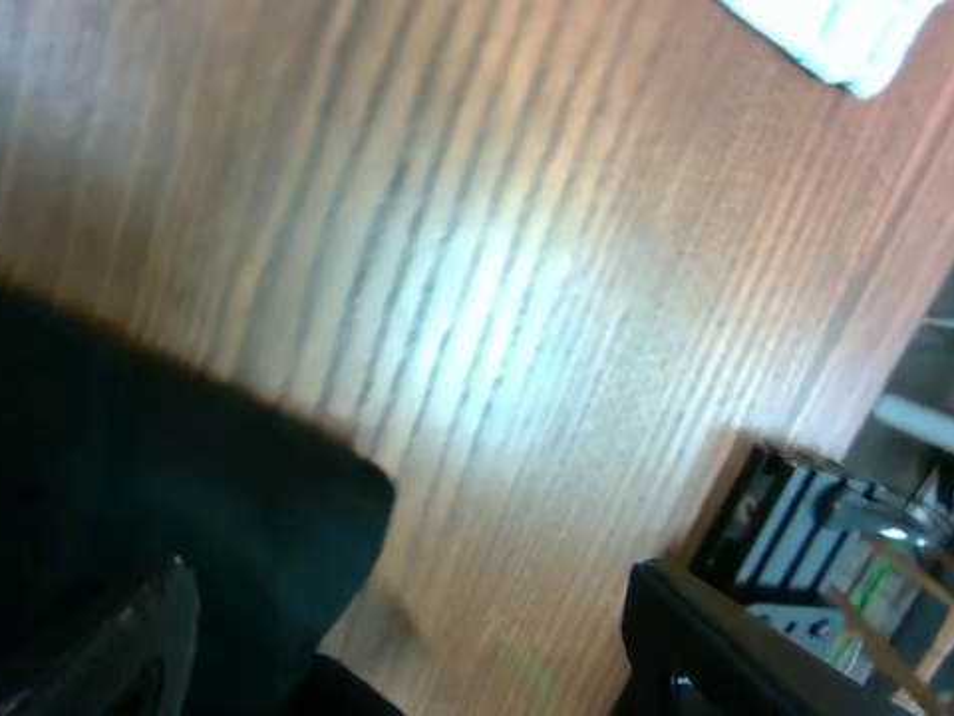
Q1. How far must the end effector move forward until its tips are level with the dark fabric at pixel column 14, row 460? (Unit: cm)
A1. 5.1 cm

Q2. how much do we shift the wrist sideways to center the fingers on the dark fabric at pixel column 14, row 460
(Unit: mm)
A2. left 91 mm

